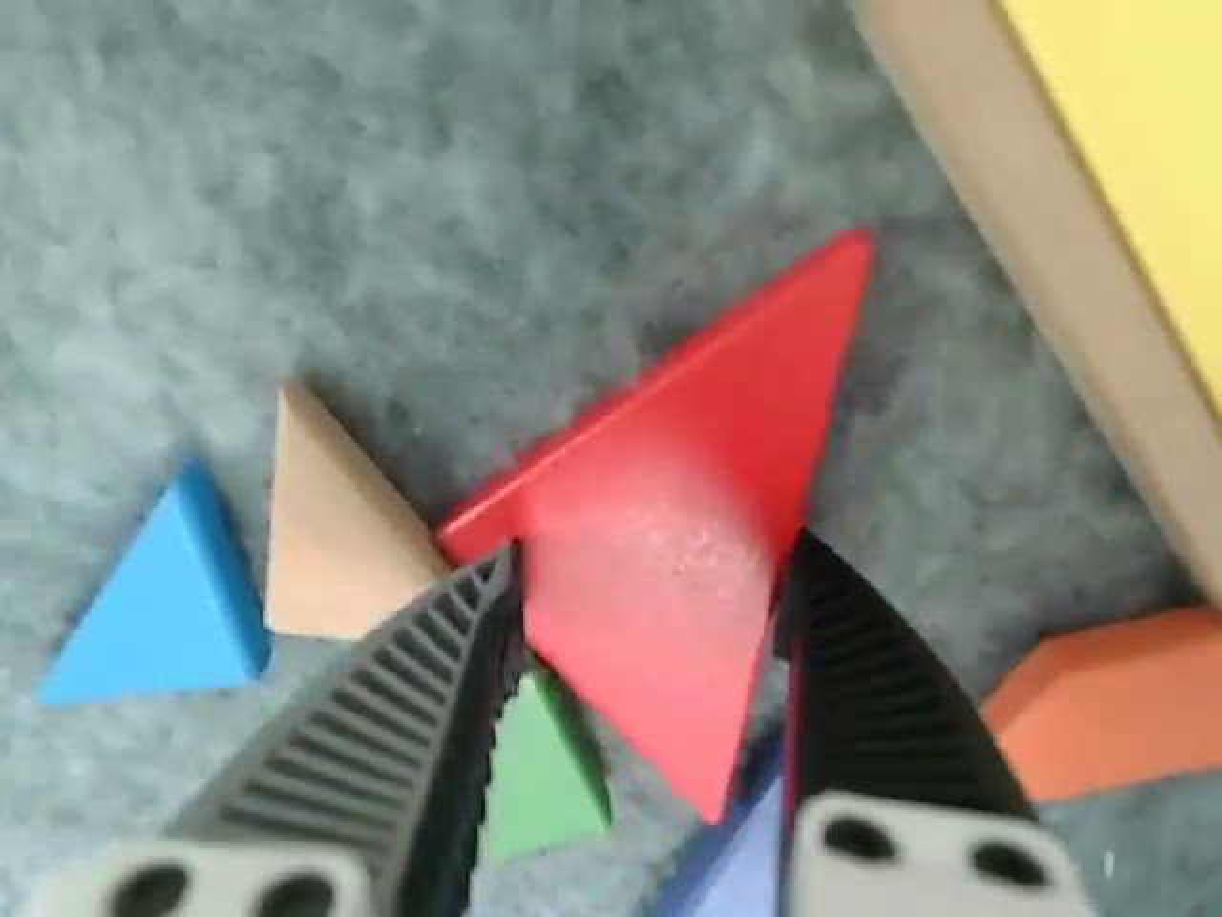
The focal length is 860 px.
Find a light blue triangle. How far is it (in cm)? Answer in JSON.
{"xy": [163, 602], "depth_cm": 11.8}
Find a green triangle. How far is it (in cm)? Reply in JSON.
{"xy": [548, 782], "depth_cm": 13.1}
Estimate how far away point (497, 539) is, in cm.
11.9
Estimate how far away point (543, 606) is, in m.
0.12
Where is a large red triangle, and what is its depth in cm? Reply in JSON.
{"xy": [669, 518], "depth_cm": 11.7}
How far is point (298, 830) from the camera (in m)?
0.08
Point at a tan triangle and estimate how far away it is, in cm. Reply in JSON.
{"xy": [327, 518], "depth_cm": 11.4}
